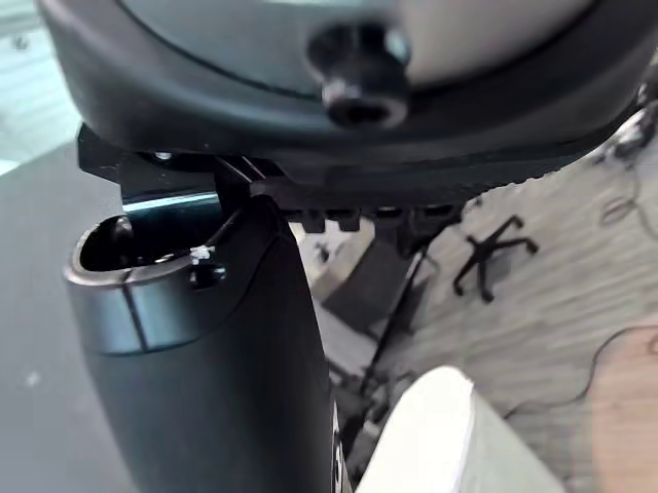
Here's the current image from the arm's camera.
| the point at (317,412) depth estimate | 8.2 cm |
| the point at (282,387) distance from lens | 7.2 cm |
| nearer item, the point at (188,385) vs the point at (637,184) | the point at (188,385) |
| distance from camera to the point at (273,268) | 7.3 cm |
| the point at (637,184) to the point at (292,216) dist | 151.3 cm |
